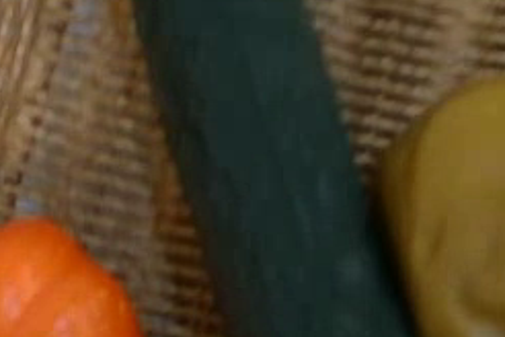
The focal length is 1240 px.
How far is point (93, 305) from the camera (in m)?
0.255
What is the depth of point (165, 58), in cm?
26.3
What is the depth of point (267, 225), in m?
0.242
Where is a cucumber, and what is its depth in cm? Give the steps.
Pixel: (288, 249)
Edge pixels: (225, 315), (380, 269)
Size in pixels = √((380 − 225)² + (315 − 269)²) = 162 px
Real size ≈ 3.2 cm
Distance from the camera = focal length × real size ÷ size in pixels = 1240 × 3.2 ÷ 162 = 24.5 cm
